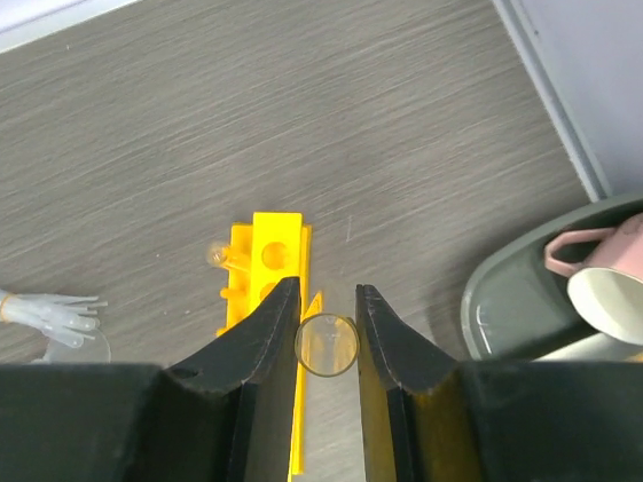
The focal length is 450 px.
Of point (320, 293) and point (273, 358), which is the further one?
point (320, 293)

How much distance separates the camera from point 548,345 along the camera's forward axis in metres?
0.425

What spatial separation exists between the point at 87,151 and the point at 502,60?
44.2 centimetres

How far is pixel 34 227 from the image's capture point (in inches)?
18.02

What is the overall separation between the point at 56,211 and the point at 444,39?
17.25 inches

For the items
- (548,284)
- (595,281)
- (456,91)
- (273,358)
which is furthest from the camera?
(456,91)

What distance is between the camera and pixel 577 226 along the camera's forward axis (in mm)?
413

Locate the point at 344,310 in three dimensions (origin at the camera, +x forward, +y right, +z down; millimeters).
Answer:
(438, 23, 68)

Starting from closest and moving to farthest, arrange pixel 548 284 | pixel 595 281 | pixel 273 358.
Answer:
pixel 273 358
pixel 595 281
pixel 548 284

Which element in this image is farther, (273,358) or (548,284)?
(548,284)

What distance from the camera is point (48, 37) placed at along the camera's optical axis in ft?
1.585

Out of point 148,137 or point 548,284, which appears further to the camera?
point 148,137

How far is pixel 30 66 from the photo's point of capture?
479 millimetres

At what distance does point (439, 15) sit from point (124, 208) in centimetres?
38.7

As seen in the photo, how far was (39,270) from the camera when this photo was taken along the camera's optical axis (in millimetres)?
452

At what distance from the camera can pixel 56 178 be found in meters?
0.463

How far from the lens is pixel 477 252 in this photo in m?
0.441

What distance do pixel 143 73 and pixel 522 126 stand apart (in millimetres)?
398

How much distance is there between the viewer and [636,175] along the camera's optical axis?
0.429m

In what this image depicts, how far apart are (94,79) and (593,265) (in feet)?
1.684

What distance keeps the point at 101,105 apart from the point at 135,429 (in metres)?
0.509

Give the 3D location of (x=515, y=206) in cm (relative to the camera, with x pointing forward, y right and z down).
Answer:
(44.5, 19.5, -3.5)

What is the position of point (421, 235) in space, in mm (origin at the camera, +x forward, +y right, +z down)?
(444, 99, -6)
